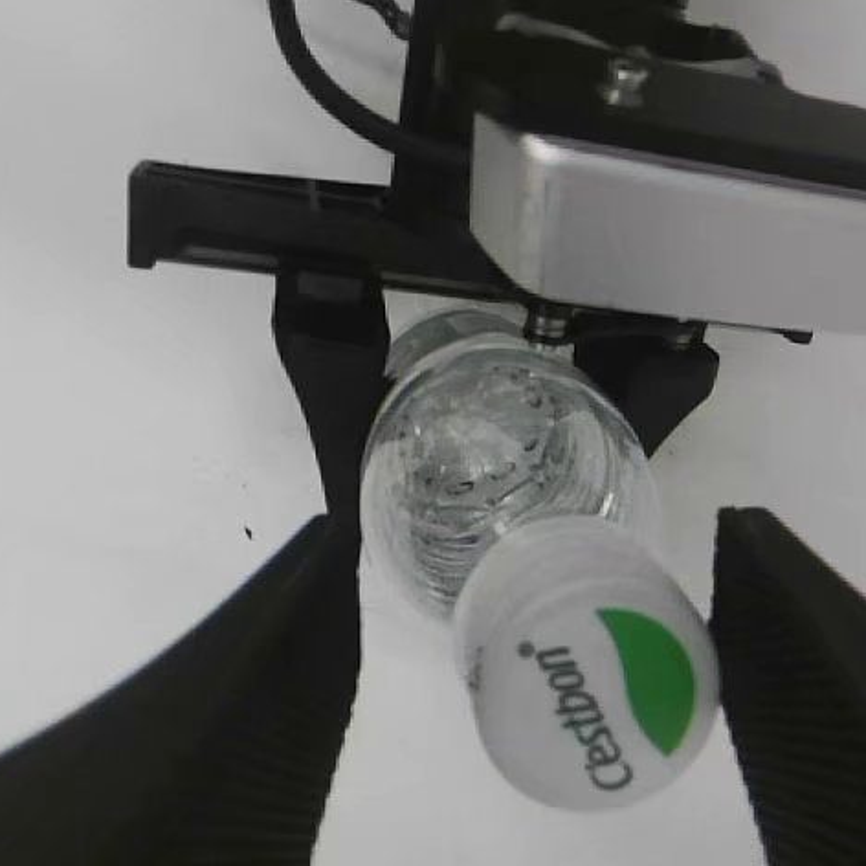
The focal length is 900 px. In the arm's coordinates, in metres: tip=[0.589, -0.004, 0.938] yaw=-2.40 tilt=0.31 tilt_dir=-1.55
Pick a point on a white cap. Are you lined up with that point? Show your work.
White cap: at (591, 690)
Spot straight below the gripper: (541, 581)
Gap right in the picture ≈ 0.002 m
Gap up in the picture ≈ -0.008 m
Picture right, in the arm's axes = (cos(yaw), sin(yaw)) = (cos(-2.40), sin(-2.40)) = (-0.737, -0.675)
Picture up, in the arm's axes = (-sin(yaw), cos(yaw)) = (0.675, -0.737)
Move = gap right × picture right + gap up × picture up = 0.002 × (-0.737, -0.675) + (-0.008) × (0.675, -0.737) = (-0.007, 0.005) m
Goal = tip + move = (0.589, -0.004) + (-0.007, 0.005) = (0.582, 0.001) m
Distance to move = √((-0.007)² + 0.005²) = 0.009 m
Lined up (within 0.02 m)? 0.009 < 0.02, so yes
